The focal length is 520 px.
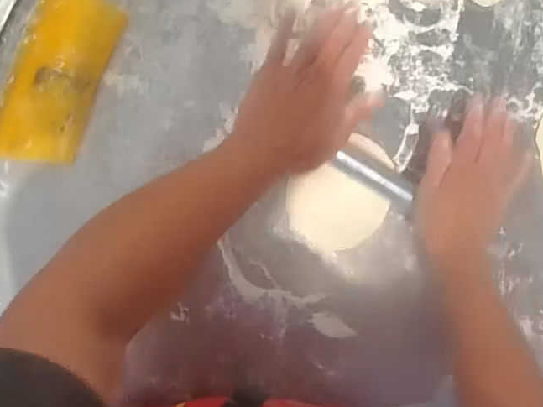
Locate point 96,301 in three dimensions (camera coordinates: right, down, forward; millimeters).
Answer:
(-105, 58, 293)

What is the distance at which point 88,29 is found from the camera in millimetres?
439

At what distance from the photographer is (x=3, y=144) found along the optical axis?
0.44 m

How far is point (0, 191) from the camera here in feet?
1.44

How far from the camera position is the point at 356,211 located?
48.1cm

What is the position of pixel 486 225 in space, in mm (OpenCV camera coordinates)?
(199, 20, 447)

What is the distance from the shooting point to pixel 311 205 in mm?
477

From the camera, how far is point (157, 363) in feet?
1.58

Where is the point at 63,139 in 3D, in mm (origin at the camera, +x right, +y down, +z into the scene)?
(-189, -58, 438)

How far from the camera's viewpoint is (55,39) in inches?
17.19

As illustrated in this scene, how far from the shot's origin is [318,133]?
1.421ft

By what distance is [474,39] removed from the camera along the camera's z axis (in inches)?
19.53
